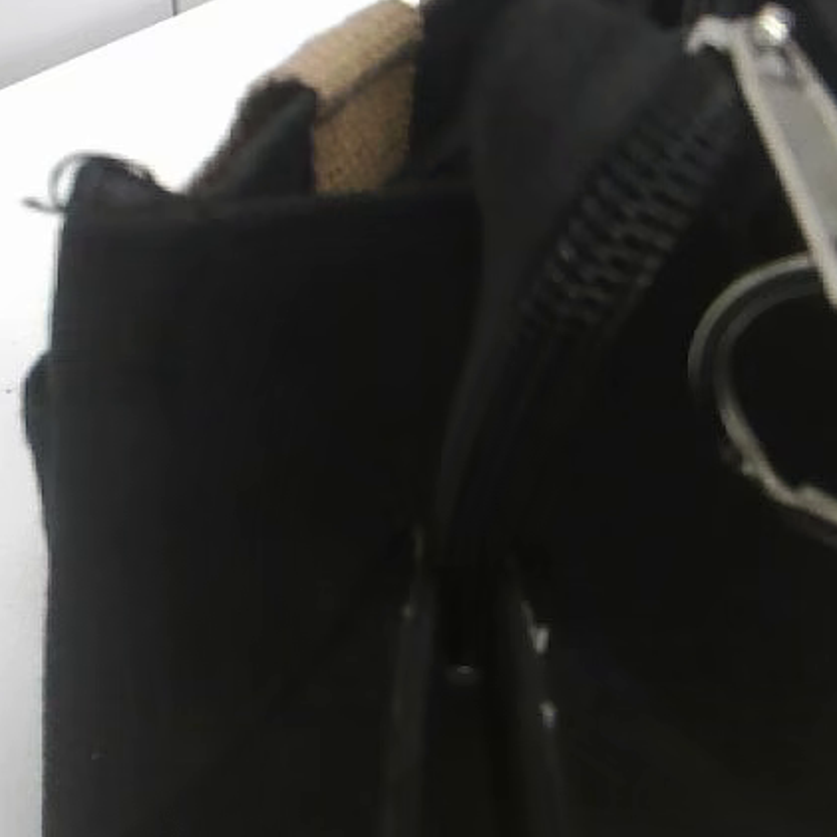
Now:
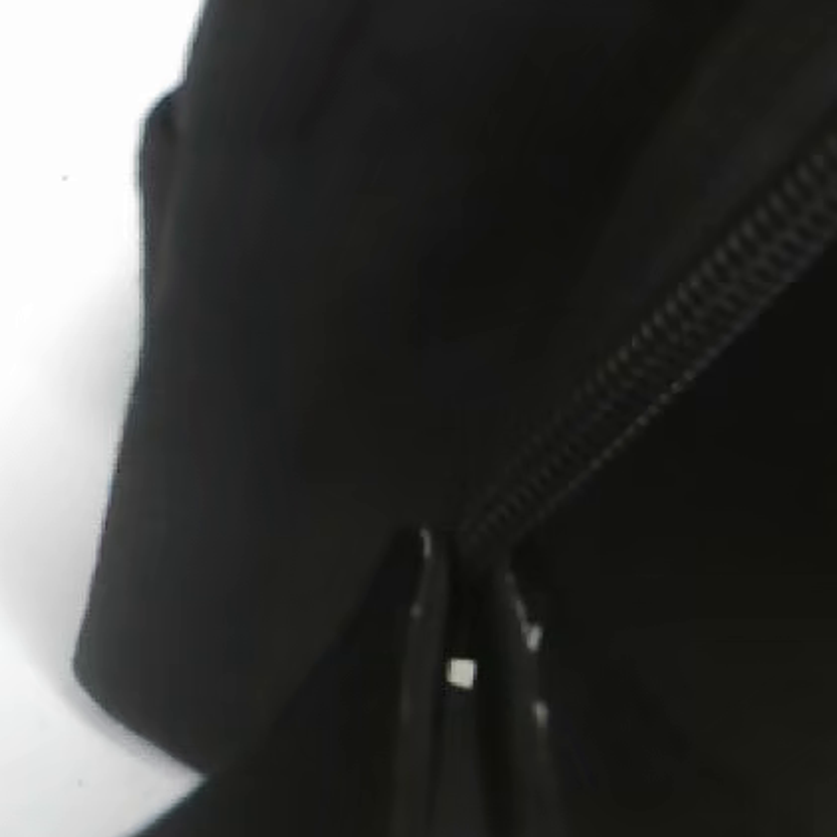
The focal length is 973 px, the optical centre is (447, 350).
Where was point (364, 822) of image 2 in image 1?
on the gripper
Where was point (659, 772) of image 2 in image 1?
on the gripper
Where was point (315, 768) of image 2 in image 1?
on the gripper
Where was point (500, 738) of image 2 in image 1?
on the gripper
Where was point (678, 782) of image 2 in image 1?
on the gripper
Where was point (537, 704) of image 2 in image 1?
on the gripper
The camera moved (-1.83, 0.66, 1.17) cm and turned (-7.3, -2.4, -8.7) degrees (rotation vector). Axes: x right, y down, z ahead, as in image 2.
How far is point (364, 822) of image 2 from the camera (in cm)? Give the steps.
Match in image 1: it moves with the camera, so can't triangulate
Estimated depth ≈ 6.4 cm
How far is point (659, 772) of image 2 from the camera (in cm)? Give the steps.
Match in image 1: it moves with the camera, so can't triangulate
Estimated depth ≈ 7.1 cm
